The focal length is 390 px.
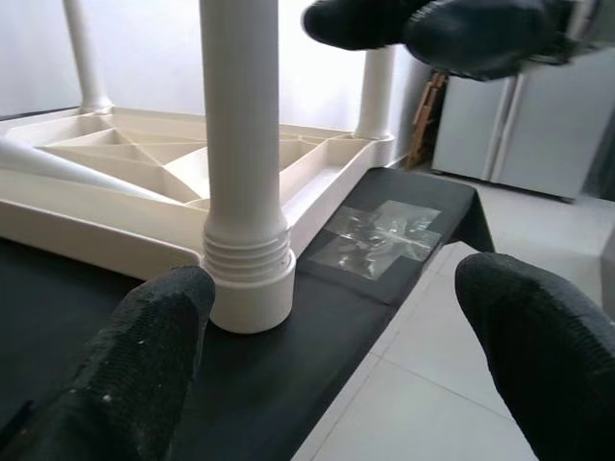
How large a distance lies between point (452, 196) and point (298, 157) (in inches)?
6.74

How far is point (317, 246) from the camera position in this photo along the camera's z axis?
12.06 inches

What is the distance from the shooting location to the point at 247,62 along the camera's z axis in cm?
16.6

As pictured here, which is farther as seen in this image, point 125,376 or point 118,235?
point 118,235

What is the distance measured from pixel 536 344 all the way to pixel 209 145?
6.15 inches

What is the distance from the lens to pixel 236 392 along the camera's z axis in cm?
17.9

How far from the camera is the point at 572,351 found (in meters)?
0.06

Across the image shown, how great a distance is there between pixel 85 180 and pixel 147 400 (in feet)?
0.94

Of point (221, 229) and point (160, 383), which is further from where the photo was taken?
point (221, 229)

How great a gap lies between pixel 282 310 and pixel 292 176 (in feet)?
0.66

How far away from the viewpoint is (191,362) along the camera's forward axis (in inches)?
3.25

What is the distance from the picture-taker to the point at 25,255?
266 millimetres

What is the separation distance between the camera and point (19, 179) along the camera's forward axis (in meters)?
0.31

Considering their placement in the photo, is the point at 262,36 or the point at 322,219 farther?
the point at 322,219

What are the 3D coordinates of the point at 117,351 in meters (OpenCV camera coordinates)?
(-0.030, 0.019, 0.062)

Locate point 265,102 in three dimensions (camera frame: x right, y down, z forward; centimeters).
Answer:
(-2.1, -5.7, 17.6)

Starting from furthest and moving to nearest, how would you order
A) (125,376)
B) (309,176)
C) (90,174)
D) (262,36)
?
(309,176) → (90,174) → (262,36) → (125,376)

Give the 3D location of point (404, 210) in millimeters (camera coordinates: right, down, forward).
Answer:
(88, -19, 377)

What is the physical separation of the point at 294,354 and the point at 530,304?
147 mm

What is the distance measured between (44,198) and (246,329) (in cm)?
20.3

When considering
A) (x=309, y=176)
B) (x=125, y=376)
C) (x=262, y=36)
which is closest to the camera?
(x=125, y=376)

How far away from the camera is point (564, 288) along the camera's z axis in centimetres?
7.1

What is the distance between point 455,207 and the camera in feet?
1.28
